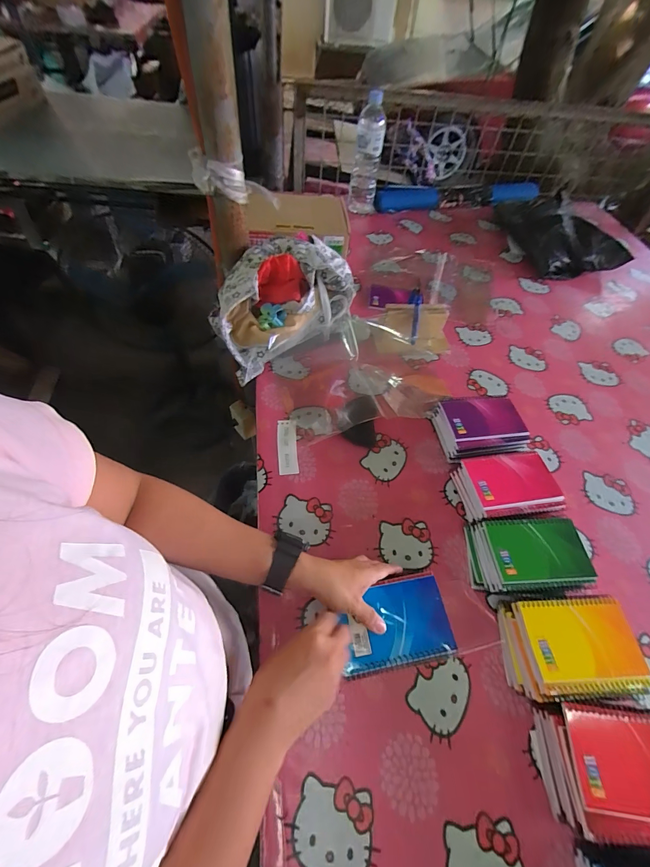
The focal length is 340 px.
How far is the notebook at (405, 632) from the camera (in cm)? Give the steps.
Endpoints: (344, 671), (456, 646)
Actual size ~ 13.4 cm
Size in the image = sqrt((456 - 344)**2 + (671 - 646)**2) = 115 px
Distance = focal length * actual size / size in the image = 340 * 13.4 / 115 = 39.6 cm
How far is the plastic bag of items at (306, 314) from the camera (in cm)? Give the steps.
Endpoints: (214, 331), (347, 263)
Actual size ~ 30.5 cm
Size in the image = sqrt((347 - 214)**2 + (331 - 263)**2) = 149 px
Distance = focal length * actual size / size in the image = 340 * 30.5 / 149 = 69.6 cm
